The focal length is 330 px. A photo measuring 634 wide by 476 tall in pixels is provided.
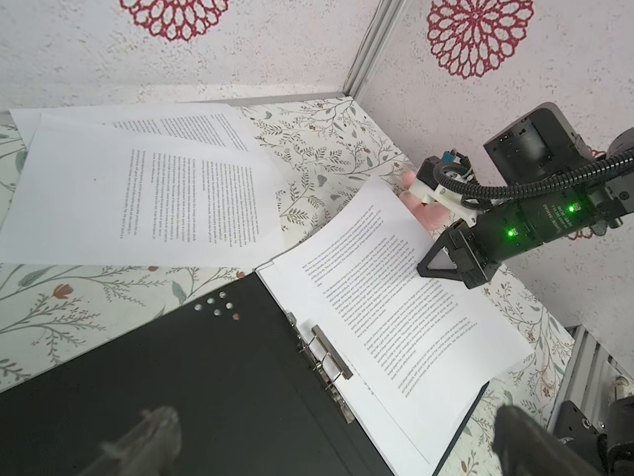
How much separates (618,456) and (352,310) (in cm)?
34.2

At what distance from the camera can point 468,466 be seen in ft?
1.273

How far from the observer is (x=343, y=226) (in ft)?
1.714

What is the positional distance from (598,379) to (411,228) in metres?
0.453

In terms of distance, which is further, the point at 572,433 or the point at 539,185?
the point at 572,433

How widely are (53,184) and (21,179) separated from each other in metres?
0.029

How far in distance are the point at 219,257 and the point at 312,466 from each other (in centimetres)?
24.5

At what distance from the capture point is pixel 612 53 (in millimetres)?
501

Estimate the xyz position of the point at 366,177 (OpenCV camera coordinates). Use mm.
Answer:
(99, -112, 650)

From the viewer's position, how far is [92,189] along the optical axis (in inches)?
16.53

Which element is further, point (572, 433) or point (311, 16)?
point (311, 16)

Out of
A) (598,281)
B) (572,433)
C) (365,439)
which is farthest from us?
(598,281)

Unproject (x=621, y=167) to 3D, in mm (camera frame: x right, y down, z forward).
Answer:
(252, -54, 251)

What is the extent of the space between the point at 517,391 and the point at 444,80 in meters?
0.593

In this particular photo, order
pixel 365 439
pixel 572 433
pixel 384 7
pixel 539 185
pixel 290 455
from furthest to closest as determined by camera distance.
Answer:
pixel 384 7, pixel 572 433, pixel 365 439, pixel 290 455, pixel 539 185

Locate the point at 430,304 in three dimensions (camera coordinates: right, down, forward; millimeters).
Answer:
(174, 96, 490)

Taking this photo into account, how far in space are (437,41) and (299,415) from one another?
0.725m

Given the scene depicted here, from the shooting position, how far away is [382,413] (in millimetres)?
385

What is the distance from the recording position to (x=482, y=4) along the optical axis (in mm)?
614

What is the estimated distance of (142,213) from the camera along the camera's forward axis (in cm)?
42.6

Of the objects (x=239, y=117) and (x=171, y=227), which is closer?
(x=171, y=227)

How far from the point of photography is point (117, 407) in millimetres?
305

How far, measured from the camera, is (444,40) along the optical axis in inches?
26.94
